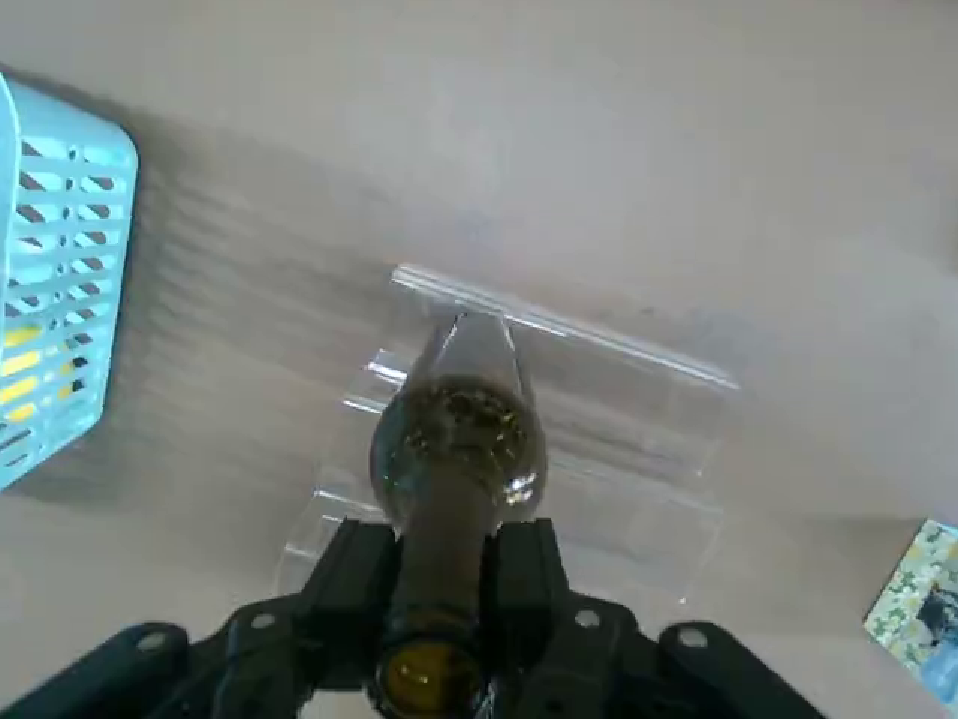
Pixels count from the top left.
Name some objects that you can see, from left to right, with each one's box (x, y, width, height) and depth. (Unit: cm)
- light blue plastic basket: [0, 73, 138, 415], 36.1 cm
- yellow object: [0, 325, 73, 97], 36.2 cm
- floral patterned box: [865, 520, 93, 198], 49.8 cm

